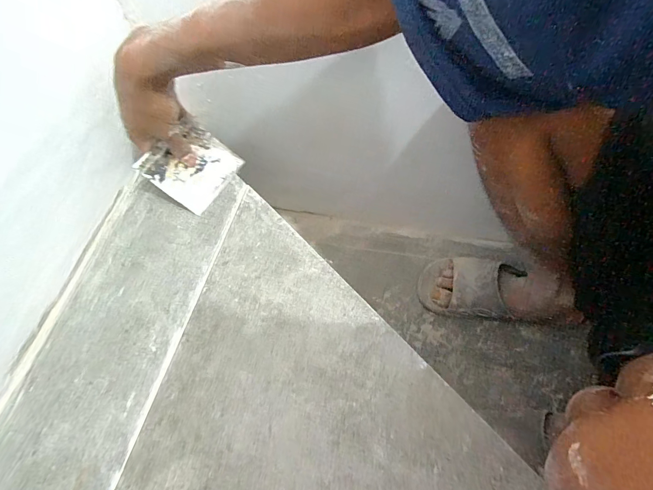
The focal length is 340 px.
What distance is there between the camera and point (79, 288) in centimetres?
37.5

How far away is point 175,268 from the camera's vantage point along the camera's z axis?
38.1cm

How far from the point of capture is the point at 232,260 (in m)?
0.382

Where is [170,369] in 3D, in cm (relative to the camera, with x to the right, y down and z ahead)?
(-15.0, 11.9, 32.7)

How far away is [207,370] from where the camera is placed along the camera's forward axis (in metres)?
0.325

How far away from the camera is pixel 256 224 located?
405mm

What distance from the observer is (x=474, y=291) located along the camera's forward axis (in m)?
0.544

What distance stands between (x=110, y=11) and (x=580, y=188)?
0.540 meters

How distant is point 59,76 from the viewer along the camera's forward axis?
0.419m

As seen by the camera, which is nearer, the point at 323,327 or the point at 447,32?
the point at 447,32

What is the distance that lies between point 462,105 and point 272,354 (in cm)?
28.0

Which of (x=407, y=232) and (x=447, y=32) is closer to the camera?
(x=447, y=32)

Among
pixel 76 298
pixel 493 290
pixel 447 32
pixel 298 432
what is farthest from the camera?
pixel 493 290

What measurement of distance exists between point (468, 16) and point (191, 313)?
34.6 cm

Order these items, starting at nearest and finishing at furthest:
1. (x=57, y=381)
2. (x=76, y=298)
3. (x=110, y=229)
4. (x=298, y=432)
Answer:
(x=298, y=432) < (x=57, y=381) < (x=76, y=298) < (x=110, y=229)

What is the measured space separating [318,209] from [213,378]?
414mm

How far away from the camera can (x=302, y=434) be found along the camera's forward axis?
29.6 cm

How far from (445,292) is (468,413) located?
300 millimetres

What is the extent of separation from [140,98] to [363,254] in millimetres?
439

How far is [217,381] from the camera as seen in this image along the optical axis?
12.60 inches

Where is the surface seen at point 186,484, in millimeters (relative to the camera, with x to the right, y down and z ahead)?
(-115, 197, 281)

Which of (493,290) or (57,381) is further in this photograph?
(493,290)

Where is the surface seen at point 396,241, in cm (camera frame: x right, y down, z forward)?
(13.6, -0.7, 65.9)
